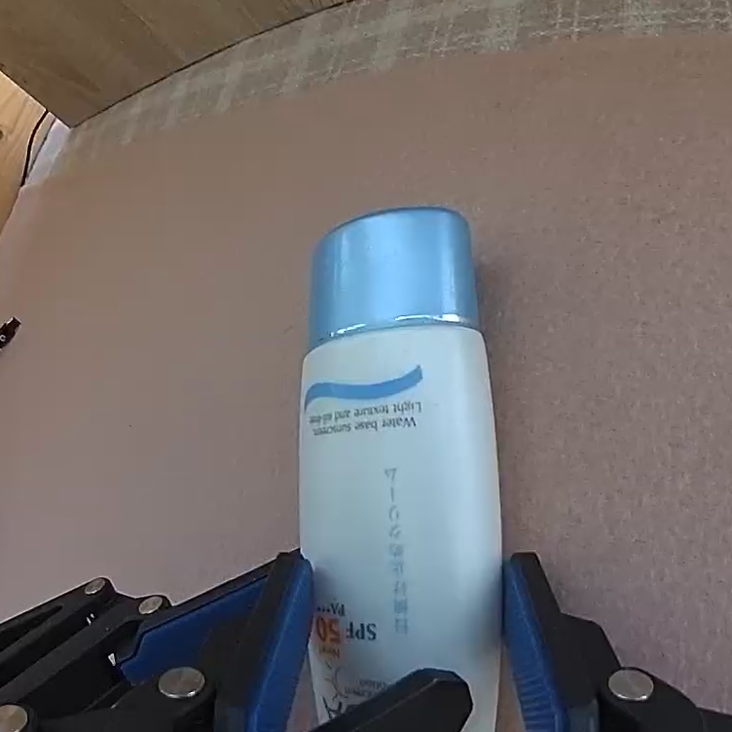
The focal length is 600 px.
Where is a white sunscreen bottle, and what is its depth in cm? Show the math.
Location: (398, 449)
Opposite edges: (300, 532), (500, 525)
Size in pixels = √((500 − 300)² + (532 − 525)²) = 200 px
Real size ≈ 4.3 cm
Depth = focal length × real size / size in pixels = 600 × 4.3 / 200 = 12.9 cm
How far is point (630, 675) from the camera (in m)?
0.074
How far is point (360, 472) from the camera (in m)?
0.121
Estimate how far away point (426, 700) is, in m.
0.100
